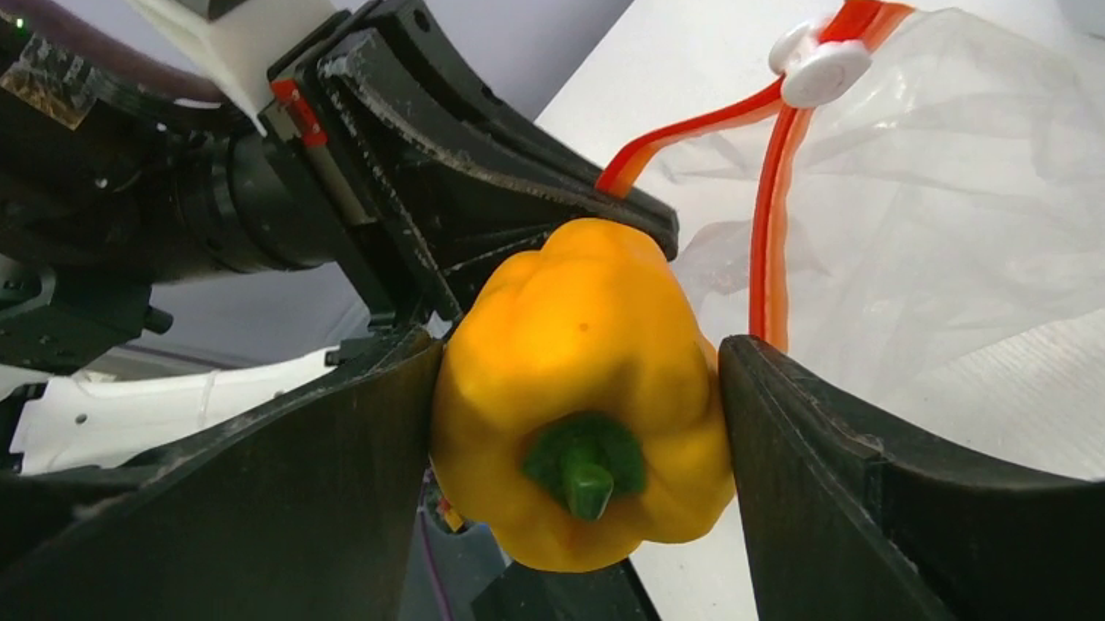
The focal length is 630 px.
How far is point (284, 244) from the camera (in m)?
0.213
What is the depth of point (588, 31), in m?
0.641
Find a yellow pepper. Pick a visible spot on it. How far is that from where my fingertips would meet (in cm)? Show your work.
Where the fingertips would meet: at (580, 345), depth ≈ 14.9 cm
Yellow pepper: at (581, 446), depth ≈ 12.6 cm
Ahead = object depth − fingertip depth = 12.6 − 14.9 = -2.3 cm
Right of the fingertips ≈ 0.0 cm
Down from the fingertips ≈ 1.7 cm
Total distance = √(ahead² + right² + down²) = √((-2.3)² + 0.0² + 1.7²) = 2.9 cm
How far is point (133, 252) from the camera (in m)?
0.223
